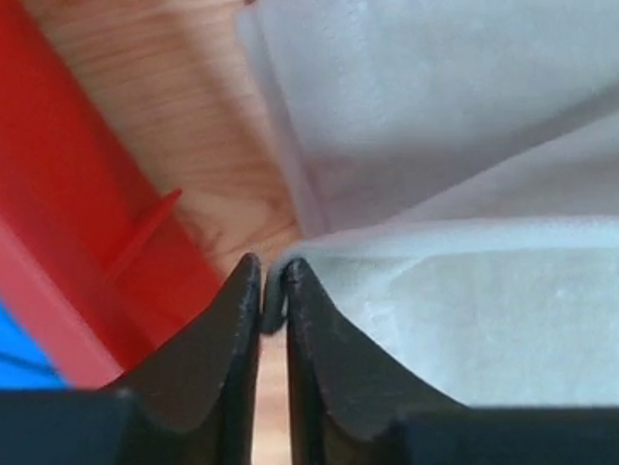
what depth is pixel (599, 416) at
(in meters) 0.035 meters.
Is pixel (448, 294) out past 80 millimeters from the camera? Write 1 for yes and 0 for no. 1
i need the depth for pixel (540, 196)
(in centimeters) 17.5 centimeters.
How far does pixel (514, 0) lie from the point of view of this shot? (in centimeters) 15.3 centimeters.
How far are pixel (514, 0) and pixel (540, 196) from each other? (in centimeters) 5.1 centimeters.
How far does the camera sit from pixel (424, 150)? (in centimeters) 17.5 centimeters.
